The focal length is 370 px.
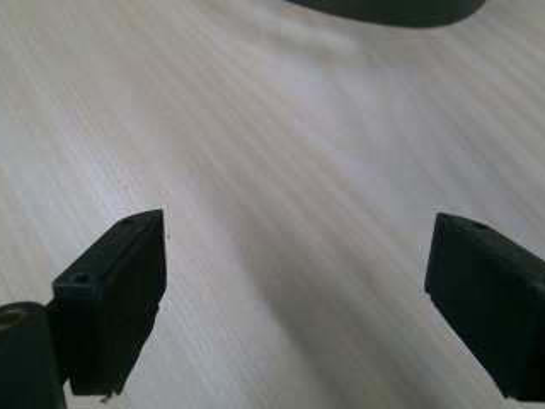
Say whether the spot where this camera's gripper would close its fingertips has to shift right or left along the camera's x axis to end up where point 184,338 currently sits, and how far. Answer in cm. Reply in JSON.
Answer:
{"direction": "left", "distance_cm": 3.9}

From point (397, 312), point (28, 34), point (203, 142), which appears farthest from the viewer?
point (28, 34)

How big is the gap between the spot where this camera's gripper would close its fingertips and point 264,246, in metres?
0.036

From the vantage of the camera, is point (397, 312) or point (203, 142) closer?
point (397, 312)

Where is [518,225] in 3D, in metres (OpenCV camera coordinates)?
(0.089, 0.008, 0.137)

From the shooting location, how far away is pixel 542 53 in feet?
0.487

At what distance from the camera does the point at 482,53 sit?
0.151 m

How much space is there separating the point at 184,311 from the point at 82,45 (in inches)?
5.24

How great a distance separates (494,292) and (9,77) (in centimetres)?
21.2

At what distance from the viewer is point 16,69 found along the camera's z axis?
17.4cm

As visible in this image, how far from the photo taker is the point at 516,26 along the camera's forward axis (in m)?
0.152

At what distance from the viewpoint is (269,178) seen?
151 millimetres

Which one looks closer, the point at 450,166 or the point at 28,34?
the point at 450,166

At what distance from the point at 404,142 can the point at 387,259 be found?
47 millimetres

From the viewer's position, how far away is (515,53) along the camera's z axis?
14.9 centimetres

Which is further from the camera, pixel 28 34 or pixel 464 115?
pixel 28 34

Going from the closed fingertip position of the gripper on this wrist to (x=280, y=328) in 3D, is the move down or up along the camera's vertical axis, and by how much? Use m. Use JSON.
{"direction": "down", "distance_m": 0.040}

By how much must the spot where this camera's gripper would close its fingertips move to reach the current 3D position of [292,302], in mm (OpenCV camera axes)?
(2, 31, 28)

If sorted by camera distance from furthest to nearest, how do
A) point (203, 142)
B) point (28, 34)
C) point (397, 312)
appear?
point (28, 34) → point (203, 142) → point (397, 312)

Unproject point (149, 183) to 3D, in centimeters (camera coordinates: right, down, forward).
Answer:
(-5.3, -0.9, 15.6)

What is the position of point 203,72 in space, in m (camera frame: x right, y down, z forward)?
(-0.031, -0.058, 0.163)

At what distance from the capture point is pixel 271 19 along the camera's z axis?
163 mm

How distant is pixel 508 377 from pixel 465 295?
17mm

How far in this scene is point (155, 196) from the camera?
154 millimetres

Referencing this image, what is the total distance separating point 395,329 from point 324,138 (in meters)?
0.077

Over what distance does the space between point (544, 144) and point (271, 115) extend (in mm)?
104

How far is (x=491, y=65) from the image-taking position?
0.490 ft
